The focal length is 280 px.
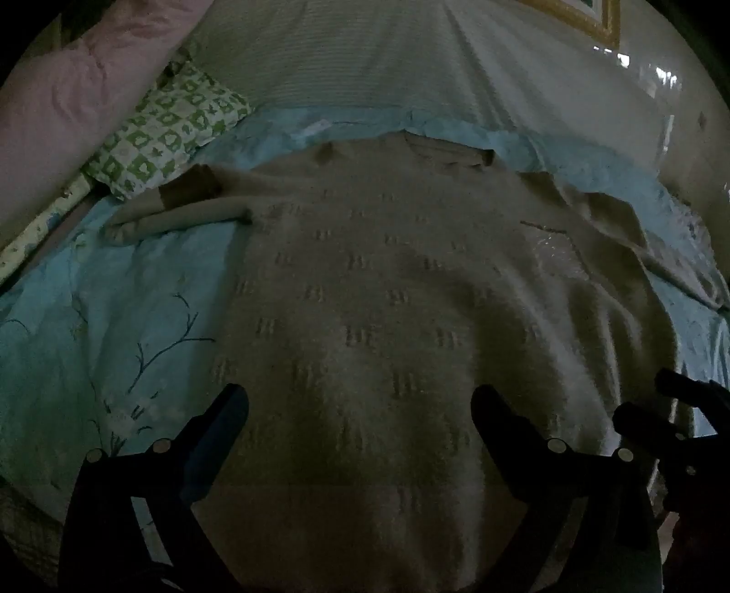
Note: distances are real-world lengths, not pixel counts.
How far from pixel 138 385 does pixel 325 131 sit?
0.49 metres

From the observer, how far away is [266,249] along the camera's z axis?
0.24 meters

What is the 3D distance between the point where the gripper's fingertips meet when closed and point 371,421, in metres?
0.04

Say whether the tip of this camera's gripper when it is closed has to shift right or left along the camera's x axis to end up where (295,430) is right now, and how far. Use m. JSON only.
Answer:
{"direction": "left", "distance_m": 0.037}

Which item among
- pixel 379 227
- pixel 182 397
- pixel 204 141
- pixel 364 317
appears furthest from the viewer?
pixel 204 141

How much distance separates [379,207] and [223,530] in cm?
31.9

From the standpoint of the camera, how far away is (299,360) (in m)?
0.17

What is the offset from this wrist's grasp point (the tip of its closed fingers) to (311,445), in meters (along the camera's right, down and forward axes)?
(-0.027, 0.042, 0.010)

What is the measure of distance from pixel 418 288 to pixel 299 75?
0.56 metres

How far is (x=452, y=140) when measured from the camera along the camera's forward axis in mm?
461

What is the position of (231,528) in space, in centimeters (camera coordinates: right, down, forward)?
(-6.9, 11.8, 10.2)

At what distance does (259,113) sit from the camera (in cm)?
48.7

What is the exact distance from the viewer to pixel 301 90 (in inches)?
18.59

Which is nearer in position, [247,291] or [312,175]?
[247,291]

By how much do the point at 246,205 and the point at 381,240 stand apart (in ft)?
0.52

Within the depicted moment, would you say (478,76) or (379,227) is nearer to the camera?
(379,227)

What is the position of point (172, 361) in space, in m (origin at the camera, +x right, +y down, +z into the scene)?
(-0.136, 0.040, 0.168)

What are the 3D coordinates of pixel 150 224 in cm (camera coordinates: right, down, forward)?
(-25.9, -10.0, 26.6)

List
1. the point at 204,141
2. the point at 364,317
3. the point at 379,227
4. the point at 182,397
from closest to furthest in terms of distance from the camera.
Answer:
the point at 182,397, the point at 364,317, the point at 379,227, the point at 204,141

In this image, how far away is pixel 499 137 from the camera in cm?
51.3

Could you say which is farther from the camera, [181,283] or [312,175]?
[312,175]

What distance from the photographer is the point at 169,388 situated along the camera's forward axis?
15.4cm

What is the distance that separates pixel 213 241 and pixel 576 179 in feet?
2.13

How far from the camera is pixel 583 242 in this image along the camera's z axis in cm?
28.2

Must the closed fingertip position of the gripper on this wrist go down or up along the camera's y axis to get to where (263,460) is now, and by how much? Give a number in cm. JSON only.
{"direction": "down", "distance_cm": 5.2}

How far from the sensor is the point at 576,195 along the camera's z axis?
1.181 feet

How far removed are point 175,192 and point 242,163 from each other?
135 mm
